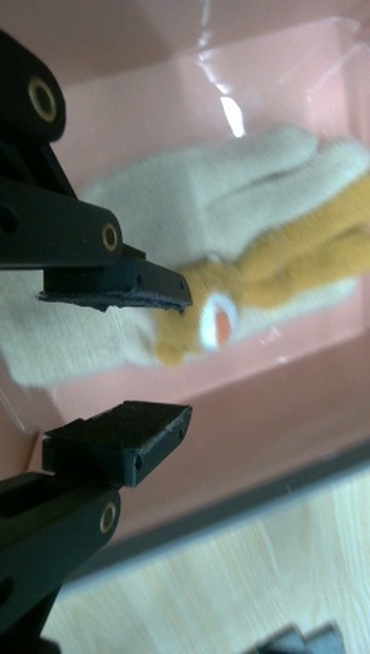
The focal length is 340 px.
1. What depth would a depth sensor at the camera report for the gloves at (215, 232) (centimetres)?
14.0 cm
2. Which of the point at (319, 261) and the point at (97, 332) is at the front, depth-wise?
The point at (97, 332)
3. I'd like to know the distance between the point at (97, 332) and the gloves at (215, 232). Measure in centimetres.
6.7 cm
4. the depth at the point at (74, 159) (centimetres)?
16.3 cm
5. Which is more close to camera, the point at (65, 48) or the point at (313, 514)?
The point at (65, 48)
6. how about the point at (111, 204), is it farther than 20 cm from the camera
Nope
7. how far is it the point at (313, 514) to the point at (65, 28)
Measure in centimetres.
35.2 cm
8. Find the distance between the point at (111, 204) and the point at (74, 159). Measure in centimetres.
5.8 cm
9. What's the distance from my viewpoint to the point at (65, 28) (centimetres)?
14.3 cm
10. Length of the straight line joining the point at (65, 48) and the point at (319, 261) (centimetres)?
15.4 cm
